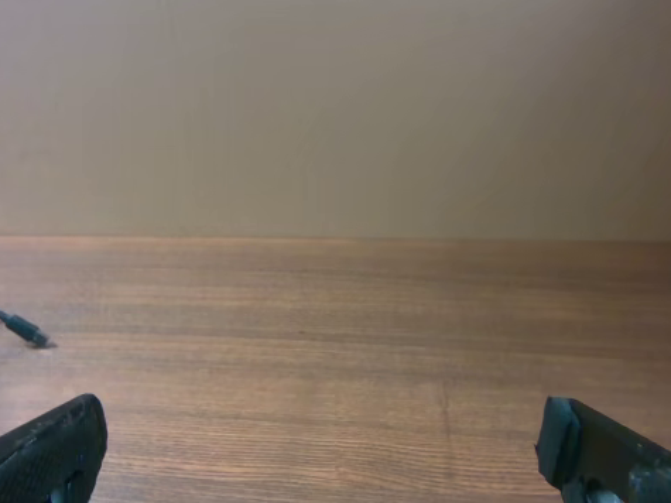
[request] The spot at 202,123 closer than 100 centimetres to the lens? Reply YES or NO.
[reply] YES
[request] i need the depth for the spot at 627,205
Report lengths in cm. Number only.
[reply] 60
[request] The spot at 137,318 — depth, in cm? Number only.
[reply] 46
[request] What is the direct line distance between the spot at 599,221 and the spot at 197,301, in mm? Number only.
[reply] 526
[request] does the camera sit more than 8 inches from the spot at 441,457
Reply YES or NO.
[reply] YES
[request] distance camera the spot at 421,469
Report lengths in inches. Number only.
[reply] 12
